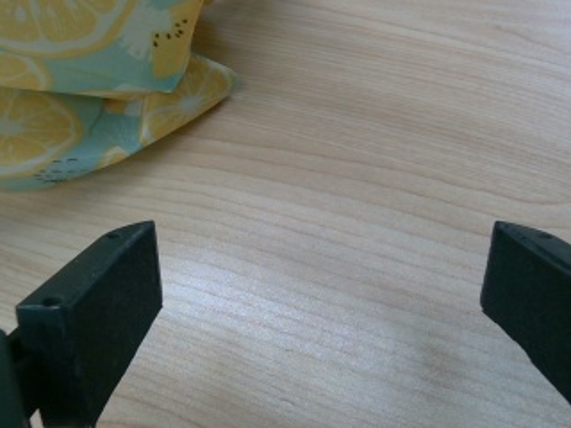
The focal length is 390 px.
Q: What's the as-the-crow-flies distance from the surface at <11, 202> to the surface at <493, 398>? Tell me briefly.
A: ~19.3 cm
Q: What distance is the surface at <22, 238> from the camera at? Tell me briefly.
A: That's 15.4 cm.
Q: The surface at <11, 202> and the surface at <9, 66>: which is further from the camera? Tell me briefly.
A: The surface at <11, 202>.
